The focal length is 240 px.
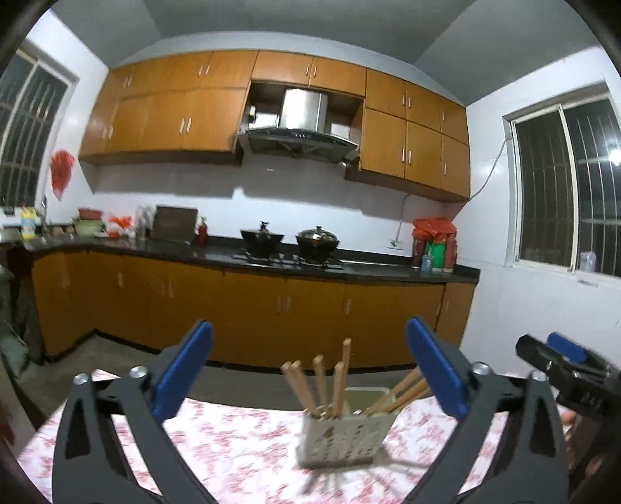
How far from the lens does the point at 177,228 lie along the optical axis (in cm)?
178.7

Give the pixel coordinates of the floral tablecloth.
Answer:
[240,446]

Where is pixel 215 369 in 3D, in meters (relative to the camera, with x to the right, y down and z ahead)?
(-0.654, 0.813, 1.421)

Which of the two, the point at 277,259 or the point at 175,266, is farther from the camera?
the point at 277,259

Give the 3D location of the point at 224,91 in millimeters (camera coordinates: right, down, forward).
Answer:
(-645, -1216, 1439)

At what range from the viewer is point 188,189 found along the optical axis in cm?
183.7

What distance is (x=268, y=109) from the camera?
1851mm

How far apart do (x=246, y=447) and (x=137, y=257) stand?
1.449 metres

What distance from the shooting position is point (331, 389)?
4.501 feet

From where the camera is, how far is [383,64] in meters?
1.593

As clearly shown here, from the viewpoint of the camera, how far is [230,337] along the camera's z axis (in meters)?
1.423

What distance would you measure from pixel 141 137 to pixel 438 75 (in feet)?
8.687

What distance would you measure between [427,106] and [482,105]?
23.52 inches

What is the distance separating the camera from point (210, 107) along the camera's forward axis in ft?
4.724

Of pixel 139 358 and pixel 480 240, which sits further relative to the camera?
pixel 480 240

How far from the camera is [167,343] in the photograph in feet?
4.466

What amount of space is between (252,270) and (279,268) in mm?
162

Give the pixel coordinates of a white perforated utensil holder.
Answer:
(341, 437)
